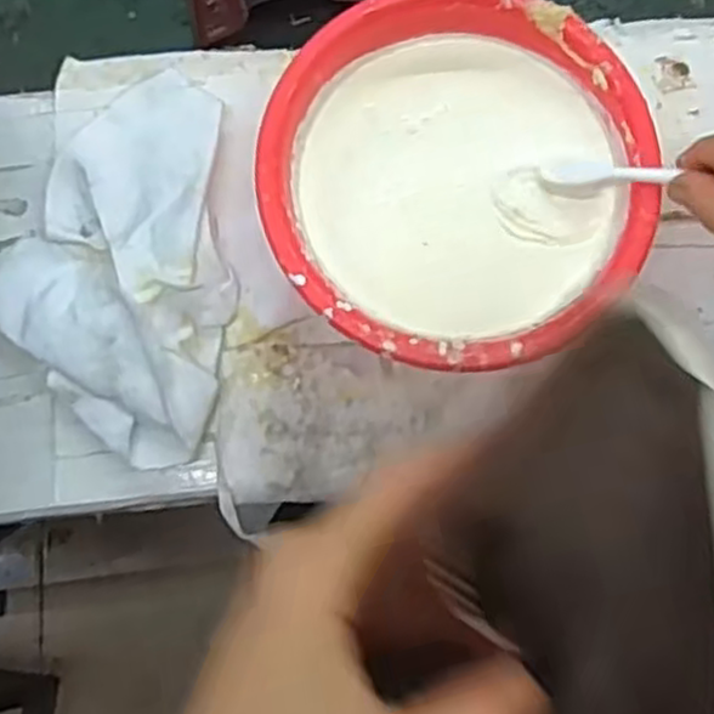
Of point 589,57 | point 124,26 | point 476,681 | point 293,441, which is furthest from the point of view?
point 124,26

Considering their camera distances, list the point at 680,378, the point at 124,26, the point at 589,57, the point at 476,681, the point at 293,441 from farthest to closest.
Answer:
the point at 124,26 > the point at 293,441 > the point at 589,57 > the point at 680,378 > the point at 476,681

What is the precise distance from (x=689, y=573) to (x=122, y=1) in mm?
476

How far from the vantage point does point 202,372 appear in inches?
18.30

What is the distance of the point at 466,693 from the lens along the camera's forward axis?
26.5 centimetres

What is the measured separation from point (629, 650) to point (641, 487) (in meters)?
0.051

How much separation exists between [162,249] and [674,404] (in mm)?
278

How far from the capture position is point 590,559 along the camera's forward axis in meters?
0.300

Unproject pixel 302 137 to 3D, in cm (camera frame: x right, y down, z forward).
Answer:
(-2.8, -11.4, 43.3)

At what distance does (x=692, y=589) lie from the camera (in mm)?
289

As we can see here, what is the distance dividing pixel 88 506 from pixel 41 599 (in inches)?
32.02

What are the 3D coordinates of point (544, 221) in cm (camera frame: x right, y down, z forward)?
(9.6, -6.9, 42.5)

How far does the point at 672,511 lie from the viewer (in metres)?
0.293

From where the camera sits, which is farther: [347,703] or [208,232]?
[208,232]

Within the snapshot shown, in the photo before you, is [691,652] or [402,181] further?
[402,181]

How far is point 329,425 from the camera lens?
461 millimetres

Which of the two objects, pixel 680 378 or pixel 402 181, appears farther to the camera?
pixel 402 181

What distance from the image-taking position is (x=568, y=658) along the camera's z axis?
0.300m

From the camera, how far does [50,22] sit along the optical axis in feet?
1.787

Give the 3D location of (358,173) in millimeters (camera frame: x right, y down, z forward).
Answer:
(1, -96, 433)

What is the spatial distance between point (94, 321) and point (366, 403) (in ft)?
0.485

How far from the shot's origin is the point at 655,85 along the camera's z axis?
472 millimetres

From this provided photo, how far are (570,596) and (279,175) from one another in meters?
0.230
